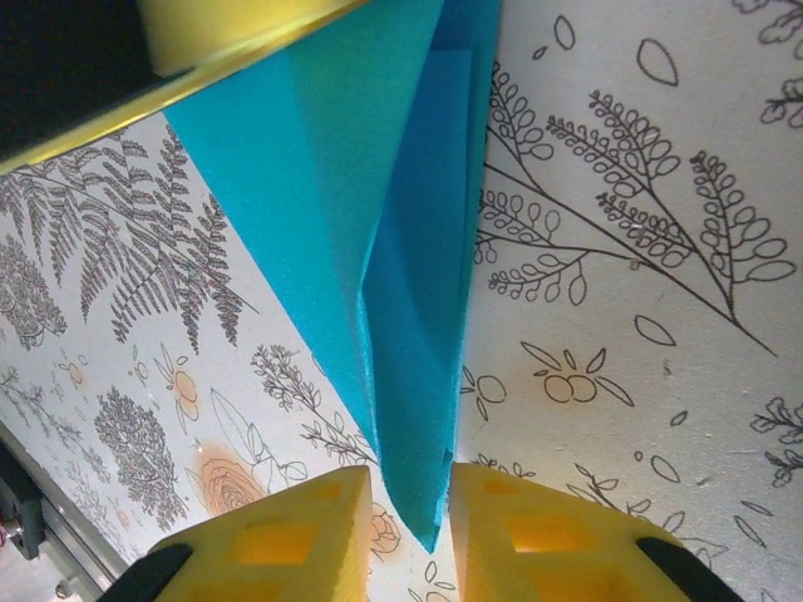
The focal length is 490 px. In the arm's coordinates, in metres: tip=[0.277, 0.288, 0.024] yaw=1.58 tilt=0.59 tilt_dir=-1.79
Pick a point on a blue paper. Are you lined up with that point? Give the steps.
Blue paper: at (294, 141)
Going straight down, the gripper lands at: (421, 476)
Error right in the picture ≈ -0.030 m
Error up in the picture ≈ 0.063 m
Picture right, in the arm's axes = (cos(yaw), sin(yaw)) = (cos(1.58), sin(1.58)) = (-0.009, 1.000)
Picture up, in the arm's axes = (-sin(yaw), cos(yaw)) = (-1.000, -0.009)
Move = error right × picture right + error up × picture up = -0.030 × (-0.009, 1.000) + 0.063 × (-1.000, -0.009) = (-0.063, -0.031) m
New position = tip + move = (0.277, 0.288) + (-0.063, -0.031) = (0.214, 0.257) m
Length of the move = √((-0.063)² + (-0.031)²) = 0.070 m
Lined up (within 0.02 m)? 0.070 ≥ 0.02, so no
